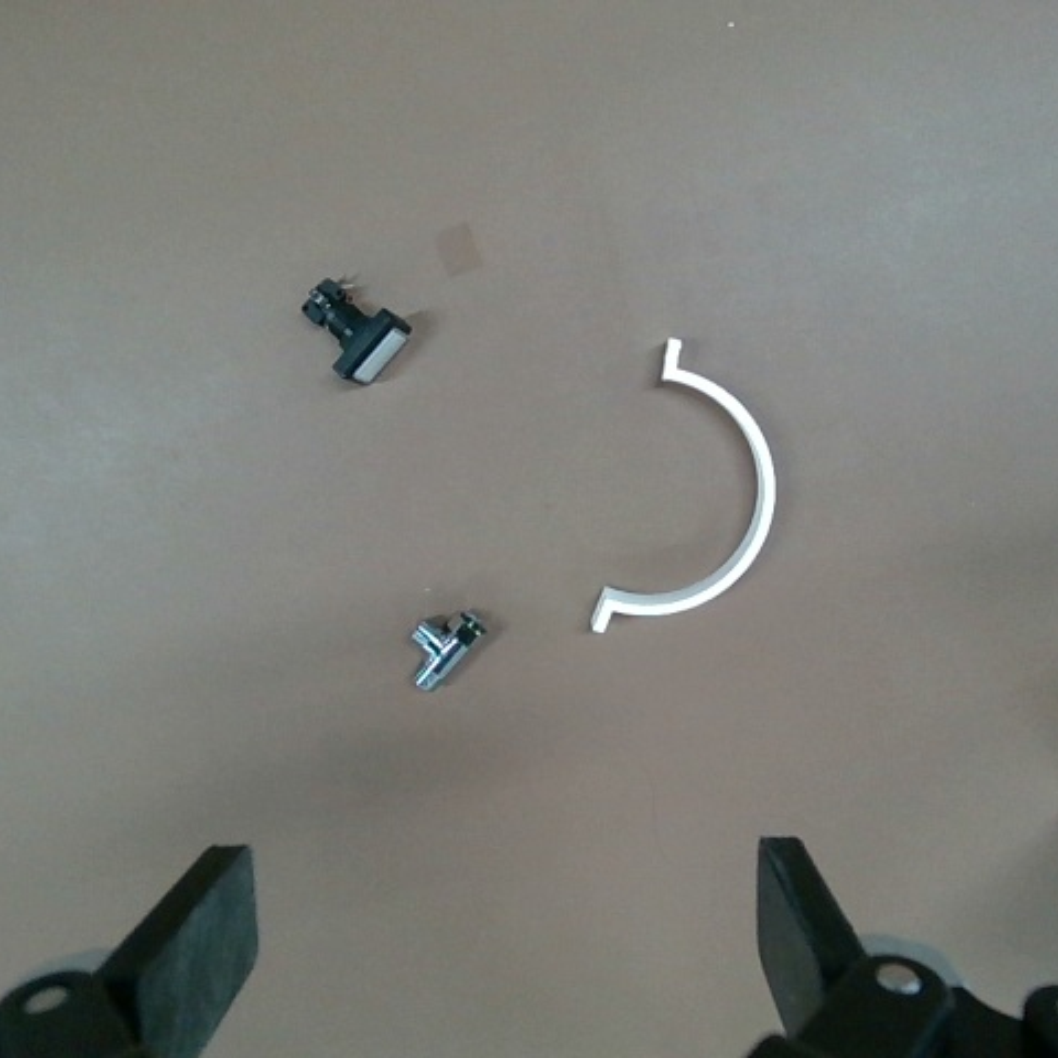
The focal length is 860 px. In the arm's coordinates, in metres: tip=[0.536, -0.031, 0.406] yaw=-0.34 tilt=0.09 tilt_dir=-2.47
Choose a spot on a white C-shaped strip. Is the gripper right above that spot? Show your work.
White C-shaped strip: pixel (657, 605)
Spot straight below the gripper: (578, 530)
Offset right in the image ≈ 0.052 m
Offset up in the image ≈ -0.048 m
Image right, in the arm's axes = (cos(yaw), sin(yaw)) = (cos(-0.34), sin(-0.34)) = (0.943, -0.333)
Image up, in the arm's axes = (-sin(yaw), cos(yaw)) = (0.333, 0.943)
Move = offset right × image right + offset up × image up = 0.052 × (0.943, -0.333) + (-0.048) × (0.333, 0.943) = (0.033, -0.063) m
Goal = tip + move = (0.536, -0.031) + (0.033, -0.063) = (0.569, -0.094) m
Distance to move = √(0.033² + (-0.063)²) = 0.071 m
Lined up (within 0.02 m)? 0.071 ≥ 0.02, so no
